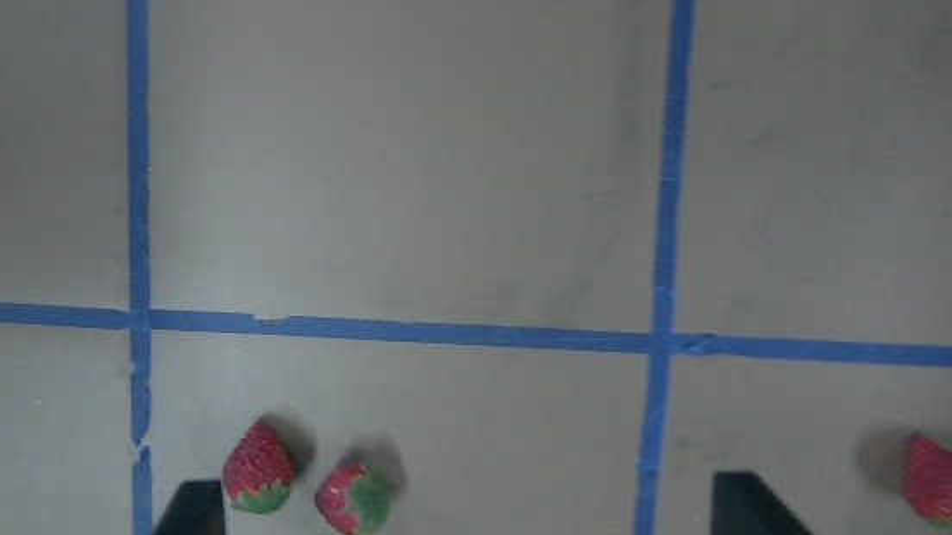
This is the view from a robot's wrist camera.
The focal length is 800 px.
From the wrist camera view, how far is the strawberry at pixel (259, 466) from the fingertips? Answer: 223 mm
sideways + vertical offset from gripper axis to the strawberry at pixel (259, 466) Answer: left by 79 mm; down by 80 mm
